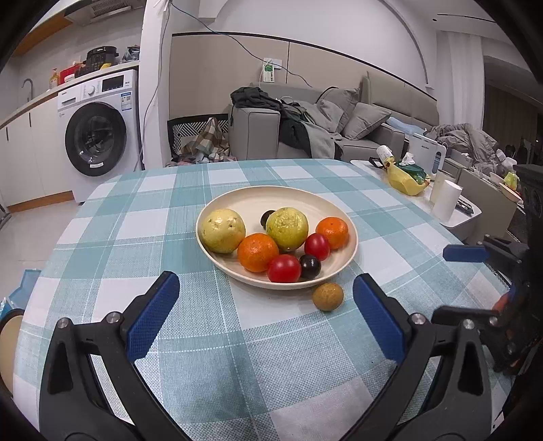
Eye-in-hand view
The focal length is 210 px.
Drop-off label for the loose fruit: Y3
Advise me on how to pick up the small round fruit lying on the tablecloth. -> Grip it gently around its sides so it doesn't bruise or roll away.
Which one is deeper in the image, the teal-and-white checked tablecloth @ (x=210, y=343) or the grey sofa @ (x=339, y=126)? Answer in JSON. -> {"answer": "grey sofa"}
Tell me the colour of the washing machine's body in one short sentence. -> The washing machine's body is white.
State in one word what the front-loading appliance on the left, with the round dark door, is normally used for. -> Laundry
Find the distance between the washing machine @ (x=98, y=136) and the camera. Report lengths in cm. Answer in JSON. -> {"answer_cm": 104.0}
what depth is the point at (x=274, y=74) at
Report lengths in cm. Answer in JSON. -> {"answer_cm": 167.7}
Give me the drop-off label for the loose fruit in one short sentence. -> The drop-off label for the loose fruit is Y3.
